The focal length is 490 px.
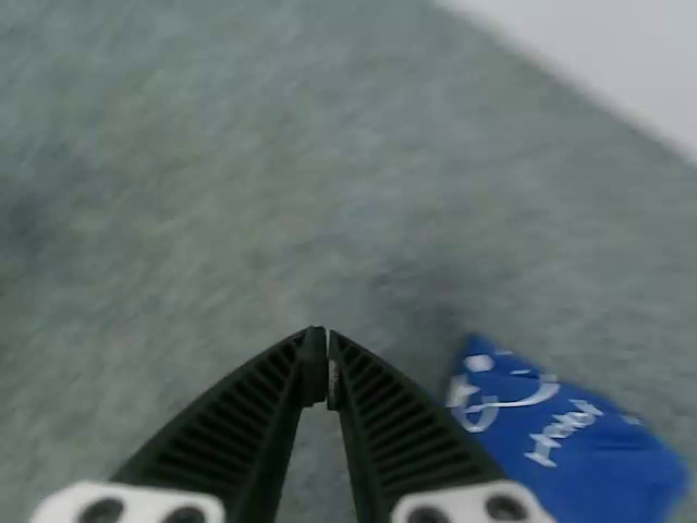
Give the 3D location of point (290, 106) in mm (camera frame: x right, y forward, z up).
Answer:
(-47, 336, 107)

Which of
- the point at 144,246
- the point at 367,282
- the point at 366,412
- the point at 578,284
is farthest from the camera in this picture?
the point at 578,284

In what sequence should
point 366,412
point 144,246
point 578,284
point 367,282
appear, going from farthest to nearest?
point 578,284 > point 367,282 > point 144,246 > point 366,412

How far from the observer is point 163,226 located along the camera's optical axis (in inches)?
11.42

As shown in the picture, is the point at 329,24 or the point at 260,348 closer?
the point at 260,348

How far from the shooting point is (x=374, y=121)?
14.01 inches

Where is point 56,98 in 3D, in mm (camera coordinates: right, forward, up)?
(-176, 286, 95)

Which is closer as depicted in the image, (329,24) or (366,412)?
(366,412)

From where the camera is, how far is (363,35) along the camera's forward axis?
0.371m

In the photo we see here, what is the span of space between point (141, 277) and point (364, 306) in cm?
13.5

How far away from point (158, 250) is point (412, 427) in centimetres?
23.2

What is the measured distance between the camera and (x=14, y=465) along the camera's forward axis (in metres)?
0.242

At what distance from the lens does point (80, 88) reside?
292mm

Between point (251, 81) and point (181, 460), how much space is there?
0.294m

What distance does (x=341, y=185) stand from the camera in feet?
1.099

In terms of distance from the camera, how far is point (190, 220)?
0.970 ft

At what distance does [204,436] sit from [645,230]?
1.428ft

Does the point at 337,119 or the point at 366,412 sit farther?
the point at 337,119

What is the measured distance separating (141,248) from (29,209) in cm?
6.0

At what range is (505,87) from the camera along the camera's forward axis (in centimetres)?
40.7

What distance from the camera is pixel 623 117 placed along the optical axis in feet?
1.469

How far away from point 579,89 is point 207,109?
0.321 metres

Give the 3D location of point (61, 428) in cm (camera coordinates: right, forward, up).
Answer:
(-15.3, 25.2, -8.5)
